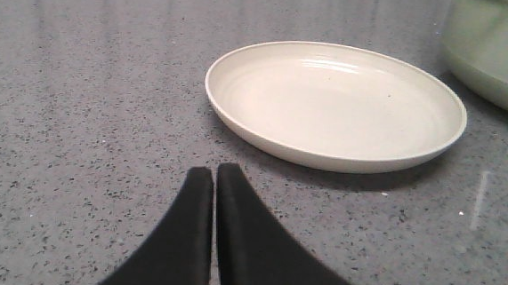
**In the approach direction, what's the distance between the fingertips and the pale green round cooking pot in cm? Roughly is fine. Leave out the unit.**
25

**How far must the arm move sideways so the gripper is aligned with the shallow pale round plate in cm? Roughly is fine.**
10 to the right

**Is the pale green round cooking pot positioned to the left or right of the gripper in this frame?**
right

